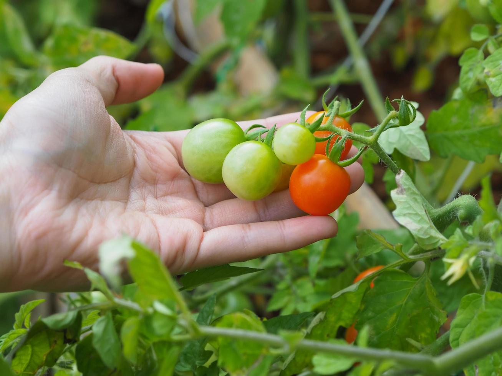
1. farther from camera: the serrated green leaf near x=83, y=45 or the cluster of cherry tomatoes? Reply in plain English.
The serrated green leaf, by depth.
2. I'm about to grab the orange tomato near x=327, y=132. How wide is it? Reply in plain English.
2.4 centimetres wide.
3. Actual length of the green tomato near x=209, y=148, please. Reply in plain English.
Estimated 3.1 centimetres.
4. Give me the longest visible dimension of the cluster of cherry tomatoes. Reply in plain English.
About 7.3 centimetres, I think.
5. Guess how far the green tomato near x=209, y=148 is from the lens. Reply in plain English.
It's about 33.2 centimetres away.
